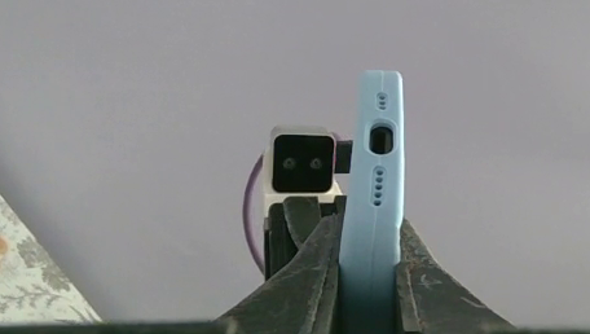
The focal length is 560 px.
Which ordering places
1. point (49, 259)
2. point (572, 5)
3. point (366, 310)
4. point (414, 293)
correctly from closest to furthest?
point (414, 293) < point (366, 310) < point (572, 5) < point (49, 259)

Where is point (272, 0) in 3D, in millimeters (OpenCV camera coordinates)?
(-29, -232, 783)

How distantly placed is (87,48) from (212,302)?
0.398m

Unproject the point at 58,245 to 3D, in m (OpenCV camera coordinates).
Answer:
(-0.329, 0.111, 0.846)

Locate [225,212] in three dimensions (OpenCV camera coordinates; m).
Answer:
(-0.095, 0.066, 0.824)

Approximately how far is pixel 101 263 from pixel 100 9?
14.03 inches

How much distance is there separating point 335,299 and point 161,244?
0.772 meters

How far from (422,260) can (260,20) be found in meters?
0.722

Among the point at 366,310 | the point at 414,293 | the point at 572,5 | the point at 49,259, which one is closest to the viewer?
the point at 414,293

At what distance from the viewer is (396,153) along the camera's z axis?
133 millimetres

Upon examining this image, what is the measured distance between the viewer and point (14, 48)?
82.2cm

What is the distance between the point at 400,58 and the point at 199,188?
340 mm

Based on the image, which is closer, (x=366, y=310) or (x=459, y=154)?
(x=366, y=310)

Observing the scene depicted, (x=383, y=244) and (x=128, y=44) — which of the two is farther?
(x=128, y=44)

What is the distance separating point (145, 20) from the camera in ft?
2.634

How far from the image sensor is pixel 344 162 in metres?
0.385

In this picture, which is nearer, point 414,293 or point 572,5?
point 414,293

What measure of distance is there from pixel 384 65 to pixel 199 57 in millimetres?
259

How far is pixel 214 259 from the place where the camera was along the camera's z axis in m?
0.832

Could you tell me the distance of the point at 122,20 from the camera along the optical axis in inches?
31.70

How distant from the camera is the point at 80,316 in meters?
0.790

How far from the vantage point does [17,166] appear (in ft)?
2.752

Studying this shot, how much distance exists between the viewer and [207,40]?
31.43 inches
